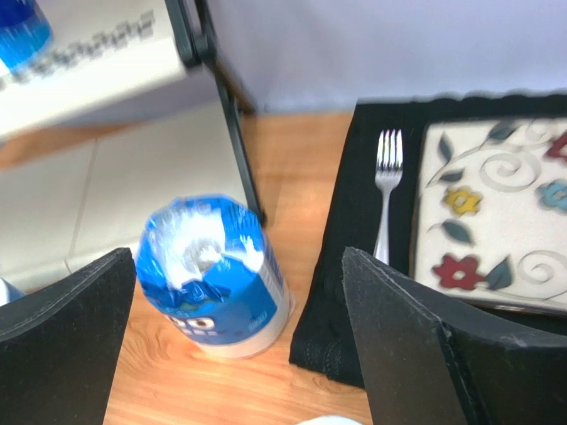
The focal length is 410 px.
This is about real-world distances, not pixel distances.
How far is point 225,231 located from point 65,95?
16.5 cm

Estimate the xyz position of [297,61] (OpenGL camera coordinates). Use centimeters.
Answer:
(1.8, 19.7, -53.1)

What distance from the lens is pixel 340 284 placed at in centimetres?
38.4

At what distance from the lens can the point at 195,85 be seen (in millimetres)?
606

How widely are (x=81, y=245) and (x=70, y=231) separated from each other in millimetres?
38

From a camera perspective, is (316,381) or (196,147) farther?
(196,147)

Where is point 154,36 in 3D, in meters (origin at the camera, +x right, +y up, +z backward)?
(-0.102, 0.138, -0.308)

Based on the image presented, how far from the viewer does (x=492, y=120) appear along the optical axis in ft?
1.487

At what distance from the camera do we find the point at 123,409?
36.8 cm

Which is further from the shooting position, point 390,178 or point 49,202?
point 49,202

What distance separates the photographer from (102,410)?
0.113 meters

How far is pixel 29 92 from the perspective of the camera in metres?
0.303

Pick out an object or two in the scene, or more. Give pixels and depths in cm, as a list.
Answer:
- blue-wrapped roll (215, 271): 29.6 cm
- fork (386, 177): 45.4 cm

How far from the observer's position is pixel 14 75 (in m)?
0.338

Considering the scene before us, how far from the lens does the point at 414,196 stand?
0.429m

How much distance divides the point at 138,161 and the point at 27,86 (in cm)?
24.5

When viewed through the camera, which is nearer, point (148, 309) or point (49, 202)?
point (148, 309)

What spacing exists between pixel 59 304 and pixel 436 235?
0.353 metres
